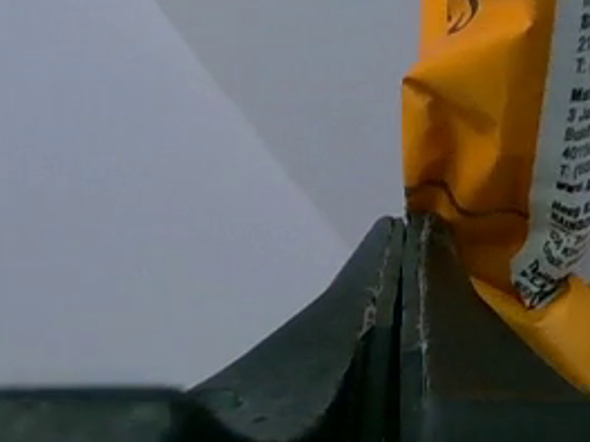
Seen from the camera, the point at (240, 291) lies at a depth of 0.73 m.
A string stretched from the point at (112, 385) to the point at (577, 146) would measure 0.60 m.
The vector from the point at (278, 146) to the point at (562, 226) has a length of 0.64 m.
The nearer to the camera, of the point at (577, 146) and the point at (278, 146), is the point at (577, 146).
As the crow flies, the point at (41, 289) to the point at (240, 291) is 0.15 m.
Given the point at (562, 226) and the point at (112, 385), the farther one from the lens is the point at (112, 385).
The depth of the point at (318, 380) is 0.08 m.
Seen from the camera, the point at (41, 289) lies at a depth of 0.66 m.
